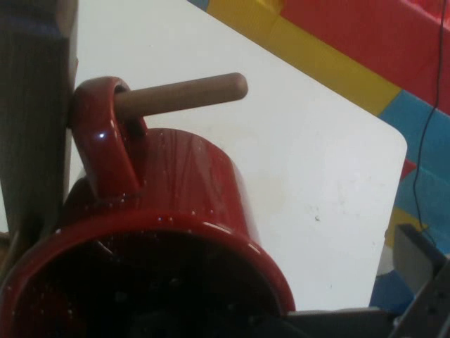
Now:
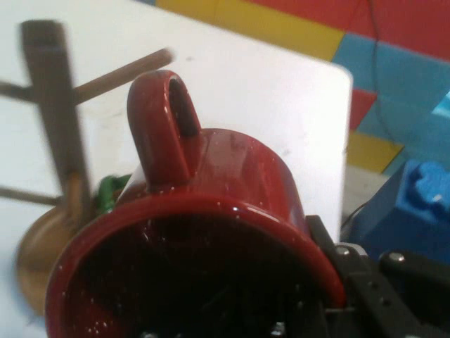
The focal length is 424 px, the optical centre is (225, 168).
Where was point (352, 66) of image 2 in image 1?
[399, 128]
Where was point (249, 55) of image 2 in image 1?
[299, 92]
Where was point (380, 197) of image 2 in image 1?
[396, 277]
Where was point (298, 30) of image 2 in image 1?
[351, 76]
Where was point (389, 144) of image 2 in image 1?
[415, 218]
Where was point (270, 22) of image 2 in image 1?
[323, 60]
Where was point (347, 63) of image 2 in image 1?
[395, 123]
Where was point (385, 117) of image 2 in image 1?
[420, 190]
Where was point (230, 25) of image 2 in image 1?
[280, 53]
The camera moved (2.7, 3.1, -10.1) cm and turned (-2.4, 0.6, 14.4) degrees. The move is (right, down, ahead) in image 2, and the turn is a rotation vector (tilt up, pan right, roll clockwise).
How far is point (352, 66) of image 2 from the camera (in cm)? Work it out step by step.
Match in image 1: (399, 128)
Lens distortion: small
With the camera's turn undone = (399, 128) rotated by (2.4, -0.6, -14.4) degrees = (377, 69)
Shift in x = 377 - 352 = 25 px
Pixels from centre = 377 - 225 = 152 px
Depth = (focal length * move right - pixels from centre * move ahead) / shift = (424 * 2.7 - 152 * (-10.1)) / 25 = (1144.8 - (-1535.2)) / 25 = 2680 / 25 = 107.2 cm
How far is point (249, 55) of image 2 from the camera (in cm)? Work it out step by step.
Match in image 1: (299, 92)
Lens distortion: small
With the camera's turn undone = (299, 92) rotated by (2.4, -0.6, -14.4) degrees = (272, 58)
Shift in x = 272 - 249 = 23 px
Pixels from centre = 272 - 225 = 47 px
Depth = (focal length * move right - pixels from centre * move ahead) / shift = (424 * 2.7 - 47 * (-10.1)) / 23 = (1144.8 - (-474.7)) / 23 = 1619.5 / 23 = 70.4 cm
